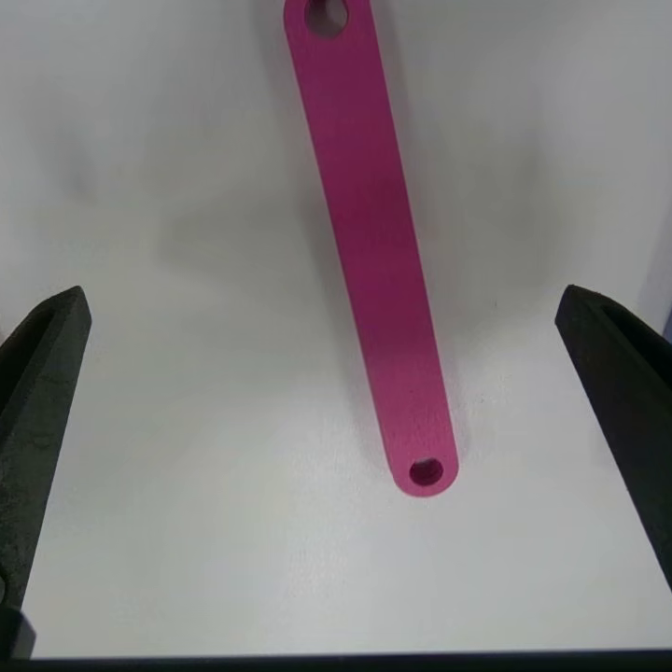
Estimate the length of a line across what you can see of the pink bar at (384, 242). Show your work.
Real size ≈ 1.8 cm
Opposite edges: (338, 252), (415, 237)
Size in pixels = √((415 - 338)² + (252 - 237)²) = 78 px
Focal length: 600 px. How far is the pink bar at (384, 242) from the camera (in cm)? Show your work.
Depth = focal length × real size / size in pixels = 600 × 1.8 / 78 = 13.8 cm
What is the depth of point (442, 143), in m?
0.135
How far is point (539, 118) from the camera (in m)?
0.134
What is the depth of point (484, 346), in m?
0.153
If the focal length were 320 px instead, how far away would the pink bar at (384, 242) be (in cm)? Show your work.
Depth = focal length × real size / size in pixels = 320 × 1.8 / 78 = 7.4 cm
